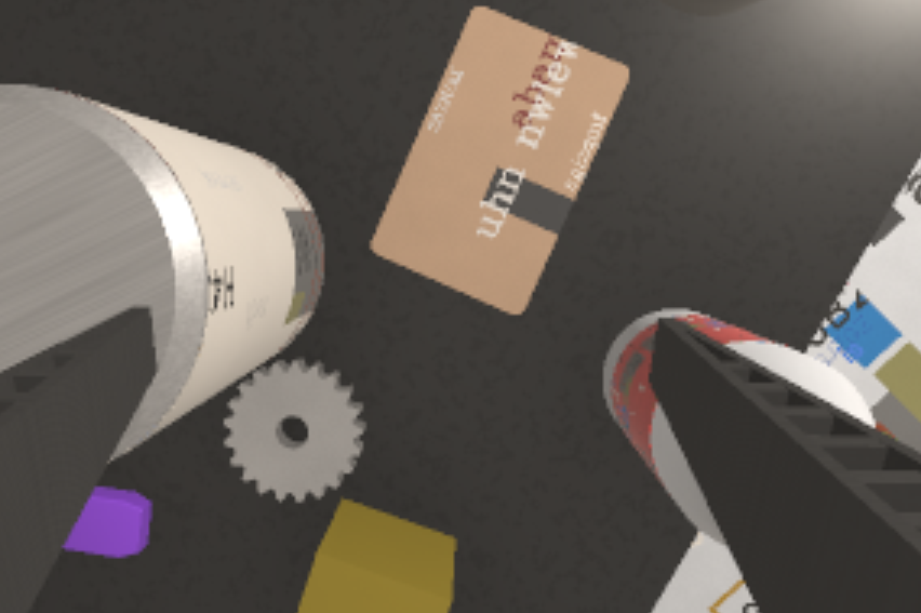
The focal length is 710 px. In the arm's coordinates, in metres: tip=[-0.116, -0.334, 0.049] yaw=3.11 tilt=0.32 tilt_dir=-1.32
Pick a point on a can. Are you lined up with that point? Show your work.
Can: at (59, 251)
Spot straight below the gripper: (437, 288)
Offset right in the image ≈ -0.061 m
Offset up in the image ≈ 0.014 m
Image right, in the arm's axes = (cos(yaw), sin(yaw)) = (cos(3.11), sin(3.11)) = (-1.000, 0.032)
Image up, in the arm's axes = (-sin(yaw), cos(yaw)) = (-0.032, -1.000)
Move = offset right * image right + offset up * image up = -0.061 * (-1.000, 0.032) + 0.014 * (-0.032, -1.000) = (0.061, -0.016) m
Target = tip + move = (-0.116, -0.334) + (0.061, -0.016) = (-0.055, -0.350) m
Length of the move = sqrt(0.061^2 + (-0.016)^2) = 0.063 m
Lined up (within 0.02 m)? 0.063 >= 0.02, so no
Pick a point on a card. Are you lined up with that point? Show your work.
Card: at (501, 160)
Spot straight below the gripper: (437, 288)
Offset right in the image ≈ 0.020 m
Offset up in the image ≈ 0.041 m
Image right, in the arm's axes = (cos(yaw), sin(yaw)) = (cos(3.11), sin(3.11)) = (-1.000, 0.032)
Image up, in the arm's axes = (-sin(yaw), cos(yaw)) = (-0.032, -1.000)
Move = offset right * image right + offset up * image up = 0.020 * (-1.000, 0.032) + 0.041 * (-0.032, -1.000) = (-0.021, -0.040) m
Target = tip + move = (-0.116, -0.334) + (-0.021, -0.040) = (-0.137, -0.374) m
Length of the move = sqrt((-0.021)^2 + (-0.040)^2) = 0.045 m
Lined up (within 0.02 m)? 0.045 >= 0.02, so no
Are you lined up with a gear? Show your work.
Gear: at (287, 455)
Spot straight below the gripper: (437, 288)
Offset right in the image ≈ -0.047 m
Offset up in the image ≈ -0.056 m
Image right, in the arm's axes = (cos(yaw), sin(yaw)) = (cos(3.11), sin(3.11)) = (-1.000, 0.032)
Image up, in the arm's axes = (-sin(yaw), cos(yaw)) = (-0.032, -1.000)
Move = offset right * image right + offset up * image up = -0.047 * (-1.000, 0.032) + (-0.056) * (-0.032, -1.000) = (0.049, 0.054) m
Target = tip + move = (-0.116, -0.334) + (0.049, 0.054) = (-0.067, -0.280) m
Length of the move = sqrt(0.049^2 + 0.054^2) = 0.073 m
Lined up (within 0.02 m)? 0.073 >= 0.02, so no
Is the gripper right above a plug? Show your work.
Plug: at (111, 523)
Spot straight below the gripper: (437, 288)
Offset right in the image ≈ -0.105 m
Offset up in the image ≈ -0.079 m
Image right, in the arm's axes = (cos(yaw), sin(yaw)) = (cos(3.11), sin(3.11)) = (-1.000, 0.032)
Image up, in the arm's axes = (-sin(yaw), cos(yaw)) = (-0.032, -1.000)
Move = offset right * image right + offset up * image up = -0.105 * (-1.000, 0.032) + (-0.079) * (-0.032, -1.000) = (0.108, 0.076) m
Target = tip + move = (-0.116, -0.334) + (0.108, 0.076) = (-0.008, -0.258) m
Length of the move = sqrt(0.108^2 + 0.076^2) = 0.132 m
Lined up (within 0.02 m)? 0.132 >= 0.02, so no
